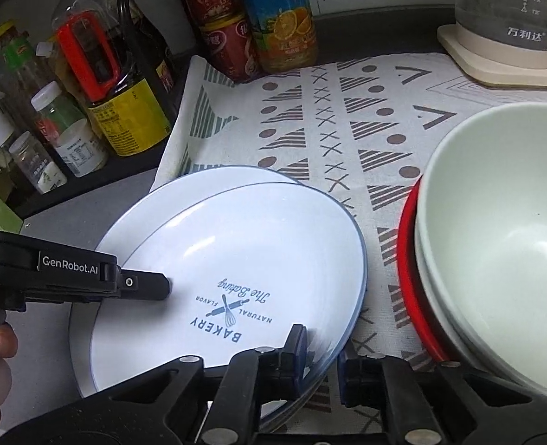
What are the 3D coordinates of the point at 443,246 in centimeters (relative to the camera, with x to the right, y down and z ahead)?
(7.7, 1.0, 14.3)

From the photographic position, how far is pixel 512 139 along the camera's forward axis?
147 millimetres

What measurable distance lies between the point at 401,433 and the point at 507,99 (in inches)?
15.28

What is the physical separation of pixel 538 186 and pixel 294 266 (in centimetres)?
15.2

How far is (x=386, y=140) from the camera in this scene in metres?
0.30

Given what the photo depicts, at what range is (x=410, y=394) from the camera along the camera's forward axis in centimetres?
6.7

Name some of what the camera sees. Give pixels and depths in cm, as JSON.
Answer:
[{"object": "pale green bowl", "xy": [544, 245], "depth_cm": 16.0}, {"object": "patterned cloth", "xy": [340, 134], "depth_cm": 32.5}]

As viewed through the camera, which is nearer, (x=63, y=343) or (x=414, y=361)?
(x=414, y=361)

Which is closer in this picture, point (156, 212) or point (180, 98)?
point (156, 212)

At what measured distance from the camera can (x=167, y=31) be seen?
1.399 feet

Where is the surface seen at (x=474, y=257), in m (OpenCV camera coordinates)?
(0.108, 0.017, 0.164)

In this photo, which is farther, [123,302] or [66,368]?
[66,368]

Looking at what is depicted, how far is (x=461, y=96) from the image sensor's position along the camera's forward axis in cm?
32.1

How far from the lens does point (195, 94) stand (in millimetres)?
364

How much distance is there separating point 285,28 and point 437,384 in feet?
1.36

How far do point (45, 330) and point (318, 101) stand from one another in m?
0.39

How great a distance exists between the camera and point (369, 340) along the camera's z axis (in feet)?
0.66

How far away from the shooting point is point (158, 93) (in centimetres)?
31.4
